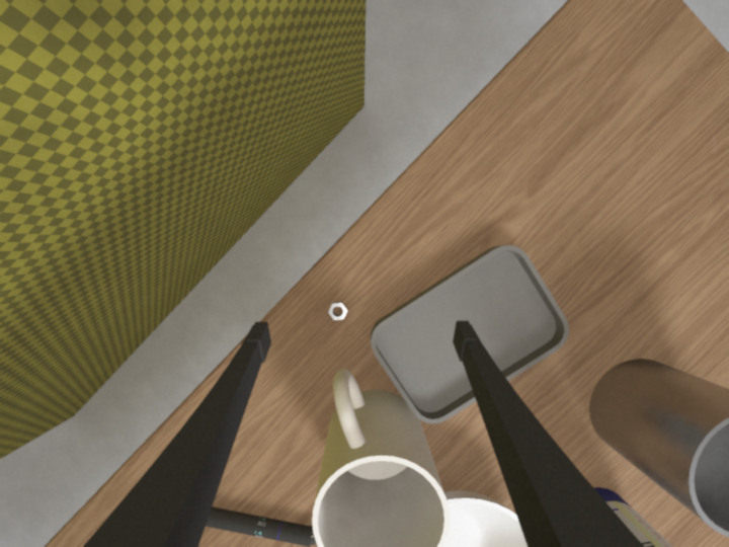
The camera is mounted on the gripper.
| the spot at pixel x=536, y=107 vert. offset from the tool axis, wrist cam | 104 millimeters up |
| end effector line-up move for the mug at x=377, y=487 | 11 millimeters to the right, 158 millimeters down |
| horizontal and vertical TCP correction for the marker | 81 millimeters to the left, 189 millimeters down |
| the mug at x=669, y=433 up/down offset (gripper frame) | 69 millimeters down |
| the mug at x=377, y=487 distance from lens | 251 millimeters |
